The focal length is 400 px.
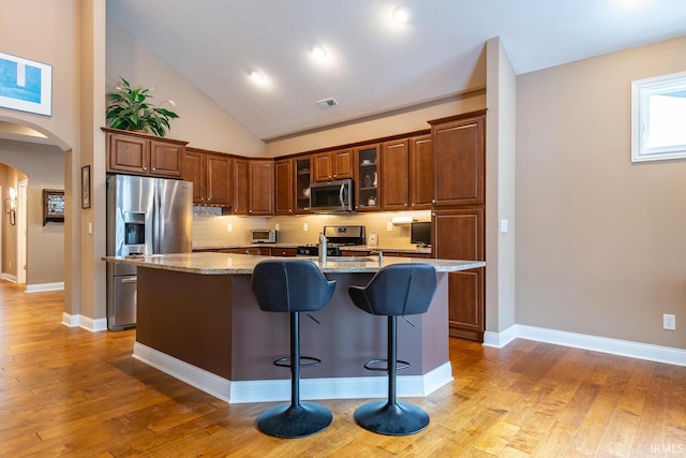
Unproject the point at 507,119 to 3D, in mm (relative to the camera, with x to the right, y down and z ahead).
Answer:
(1664, -1106, 4004)

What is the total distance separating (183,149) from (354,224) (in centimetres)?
252

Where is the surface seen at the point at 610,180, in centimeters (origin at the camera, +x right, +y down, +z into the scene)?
(246, -44, 363)

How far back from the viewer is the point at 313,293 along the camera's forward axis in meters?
2.16

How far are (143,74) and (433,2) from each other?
413cm

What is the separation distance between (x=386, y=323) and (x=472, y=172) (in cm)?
205

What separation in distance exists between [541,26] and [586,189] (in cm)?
155

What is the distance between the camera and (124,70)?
5.34 meters

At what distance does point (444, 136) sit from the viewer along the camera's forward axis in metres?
4.20

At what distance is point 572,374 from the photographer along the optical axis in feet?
10.1

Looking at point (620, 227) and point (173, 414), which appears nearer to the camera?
point (173, 414)

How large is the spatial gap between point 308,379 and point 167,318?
132 centimetres

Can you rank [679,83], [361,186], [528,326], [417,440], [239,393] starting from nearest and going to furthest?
[417,440], [239,393], [679,83], [528,326], [361,186]

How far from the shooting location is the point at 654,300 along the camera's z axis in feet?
11.3

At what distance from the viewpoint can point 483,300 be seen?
392 cm

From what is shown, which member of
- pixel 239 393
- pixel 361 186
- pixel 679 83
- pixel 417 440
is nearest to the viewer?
pixel 417 440

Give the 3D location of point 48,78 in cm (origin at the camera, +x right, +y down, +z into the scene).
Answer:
(-319, -163, 430)

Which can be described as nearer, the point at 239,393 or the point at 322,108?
the point at 239,393

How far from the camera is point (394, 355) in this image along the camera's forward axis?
2.32 meters

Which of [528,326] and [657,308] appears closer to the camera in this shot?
[657,308]

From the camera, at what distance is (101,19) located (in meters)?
4.43

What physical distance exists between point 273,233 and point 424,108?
123 inches

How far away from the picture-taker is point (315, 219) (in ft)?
20.5
